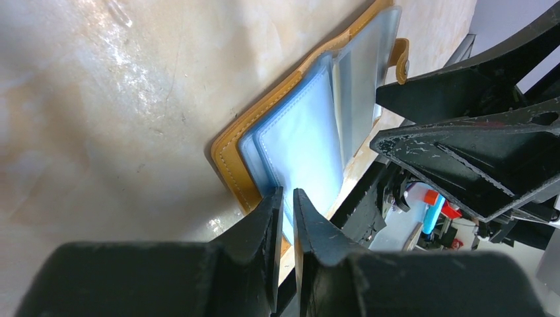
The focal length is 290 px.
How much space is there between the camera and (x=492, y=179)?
15.7 cm

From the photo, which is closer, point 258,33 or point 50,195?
point 50,195

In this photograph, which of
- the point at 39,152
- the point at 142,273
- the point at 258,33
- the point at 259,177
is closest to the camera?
the point at 142,273

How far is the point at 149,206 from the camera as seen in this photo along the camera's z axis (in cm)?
9.9

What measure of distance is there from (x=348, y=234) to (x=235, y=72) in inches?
2.84

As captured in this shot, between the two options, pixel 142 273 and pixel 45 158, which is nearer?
pixel 142 273

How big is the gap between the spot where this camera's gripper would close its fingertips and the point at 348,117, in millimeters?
72

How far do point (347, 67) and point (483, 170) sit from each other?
3.74 inches

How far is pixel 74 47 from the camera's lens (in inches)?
2.69

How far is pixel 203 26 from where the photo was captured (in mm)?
93

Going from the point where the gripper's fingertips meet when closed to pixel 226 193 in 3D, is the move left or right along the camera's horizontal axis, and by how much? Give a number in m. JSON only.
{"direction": "left", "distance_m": 0.026}

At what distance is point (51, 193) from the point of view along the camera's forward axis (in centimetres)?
7.4

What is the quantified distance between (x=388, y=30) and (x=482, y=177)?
10.9 cm

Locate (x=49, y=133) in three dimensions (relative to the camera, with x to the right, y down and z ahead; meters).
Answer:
(-0.058, -0.006, 0.070)

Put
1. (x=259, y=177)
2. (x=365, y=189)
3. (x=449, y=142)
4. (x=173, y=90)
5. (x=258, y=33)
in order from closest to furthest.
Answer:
(x=173, y=90)
(x=258, y=33)
(x=259, y=177)
(x=449, y=142)
(x=365, y=189)

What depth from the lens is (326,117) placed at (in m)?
0.160

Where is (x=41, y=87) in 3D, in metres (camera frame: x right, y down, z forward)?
(-0.057, -0.017, 0.066)

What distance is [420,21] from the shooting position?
0.262 meters

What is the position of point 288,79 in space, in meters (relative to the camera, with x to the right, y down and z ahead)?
(0.002, -0.037, 0.132)

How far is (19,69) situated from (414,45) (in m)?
0.291

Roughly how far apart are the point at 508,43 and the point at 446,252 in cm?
20.8

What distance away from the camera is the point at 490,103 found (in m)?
0.194

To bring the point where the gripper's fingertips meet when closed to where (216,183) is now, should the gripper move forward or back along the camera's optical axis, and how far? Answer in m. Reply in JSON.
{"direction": "back", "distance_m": 0.027}

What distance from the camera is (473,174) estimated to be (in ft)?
0.544

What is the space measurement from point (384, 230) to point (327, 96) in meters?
0.340

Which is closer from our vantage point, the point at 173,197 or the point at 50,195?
the point at 50,195

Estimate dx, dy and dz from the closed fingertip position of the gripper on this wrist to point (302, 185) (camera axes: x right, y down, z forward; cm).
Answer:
(1.0, -0.4, 1.6)
